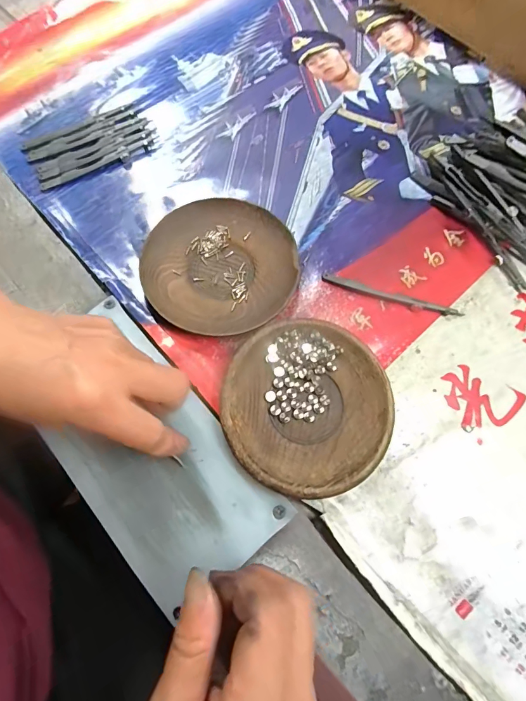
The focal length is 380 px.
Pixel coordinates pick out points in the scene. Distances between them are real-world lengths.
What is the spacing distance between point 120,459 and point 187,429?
0.046 metres

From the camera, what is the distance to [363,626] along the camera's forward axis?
0.222 m

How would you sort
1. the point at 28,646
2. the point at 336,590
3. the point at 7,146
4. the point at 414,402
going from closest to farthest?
1. the point at 336,590
2. the point at 414,402
3. the point at 28,646
4. the point at 7,146

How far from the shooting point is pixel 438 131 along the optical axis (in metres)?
0.341

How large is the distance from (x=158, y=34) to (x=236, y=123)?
15.0 centimetres

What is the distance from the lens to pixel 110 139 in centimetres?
33.8

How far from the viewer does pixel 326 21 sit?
0.385m

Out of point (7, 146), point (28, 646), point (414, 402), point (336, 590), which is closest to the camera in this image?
point (336, 590)

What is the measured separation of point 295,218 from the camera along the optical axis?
1.033 ft

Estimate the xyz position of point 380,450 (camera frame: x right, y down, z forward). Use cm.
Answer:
(7.4, 6.2, 23.8)

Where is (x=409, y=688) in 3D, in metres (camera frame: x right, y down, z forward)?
(0.082, 0.190, 0.213)

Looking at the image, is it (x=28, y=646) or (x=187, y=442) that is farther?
(x=28, y=646)

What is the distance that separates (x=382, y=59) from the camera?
0.372 m

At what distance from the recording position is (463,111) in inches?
13.77

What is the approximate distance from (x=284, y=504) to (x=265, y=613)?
84 millimetres

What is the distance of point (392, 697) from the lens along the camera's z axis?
21.1 cm

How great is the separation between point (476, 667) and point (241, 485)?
6.51 inches

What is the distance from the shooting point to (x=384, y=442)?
24.0cm

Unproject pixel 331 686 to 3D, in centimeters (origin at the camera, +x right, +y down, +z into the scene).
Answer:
(3.8, 18.7, 21.1)

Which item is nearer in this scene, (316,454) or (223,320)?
(316,454)

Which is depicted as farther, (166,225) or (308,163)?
(308,163)

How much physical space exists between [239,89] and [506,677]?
48.3 cm

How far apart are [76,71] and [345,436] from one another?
0.429m
